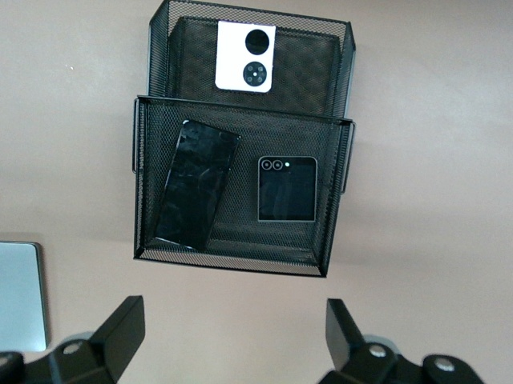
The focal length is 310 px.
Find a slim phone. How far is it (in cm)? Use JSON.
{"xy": [205, 147], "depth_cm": 37.7}
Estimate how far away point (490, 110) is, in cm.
50.2
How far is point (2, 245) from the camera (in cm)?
53.2
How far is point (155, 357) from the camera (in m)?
0.589
